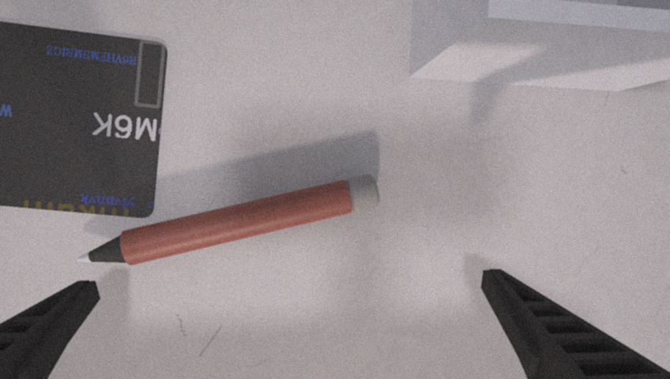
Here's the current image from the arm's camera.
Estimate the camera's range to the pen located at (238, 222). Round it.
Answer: Depth: 13 cm.
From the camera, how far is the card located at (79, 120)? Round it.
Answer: Somewhere near 14 cm.
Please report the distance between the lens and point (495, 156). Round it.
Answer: Approximately 15 cm.
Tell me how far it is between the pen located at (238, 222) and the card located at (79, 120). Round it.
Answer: It's about 6 cm.
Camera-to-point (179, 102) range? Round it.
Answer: About 14 cm from the camera.
